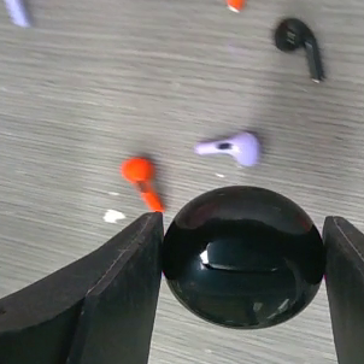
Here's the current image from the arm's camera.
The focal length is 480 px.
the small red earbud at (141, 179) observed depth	24.1 cm
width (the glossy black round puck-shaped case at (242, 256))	4.7 cm
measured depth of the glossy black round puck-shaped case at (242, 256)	12.9 cm
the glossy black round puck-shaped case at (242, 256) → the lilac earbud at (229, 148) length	10.1 cm
